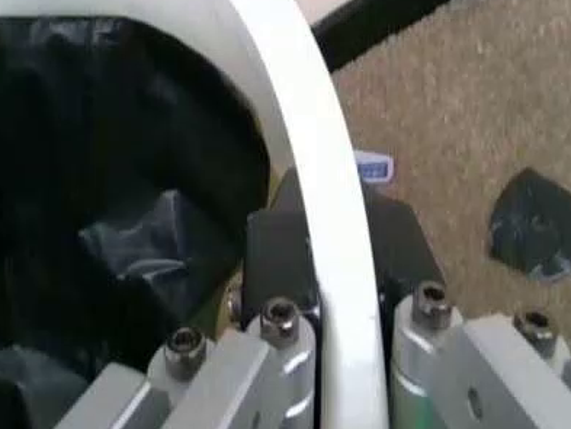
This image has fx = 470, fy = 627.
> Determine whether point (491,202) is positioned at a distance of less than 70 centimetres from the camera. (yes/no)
Yes
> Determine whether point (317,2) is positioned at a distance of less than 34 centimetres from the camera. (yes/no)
No
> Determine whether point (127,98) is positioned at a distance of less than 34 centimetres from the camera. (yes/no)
Yes
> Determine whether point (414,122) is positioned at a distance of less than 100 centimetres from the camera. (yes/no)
Yes
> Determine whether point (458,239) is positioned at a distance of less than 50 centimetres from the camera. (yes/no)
Yes
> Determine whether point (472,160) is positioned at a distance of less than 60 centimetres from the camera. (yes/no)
Yes
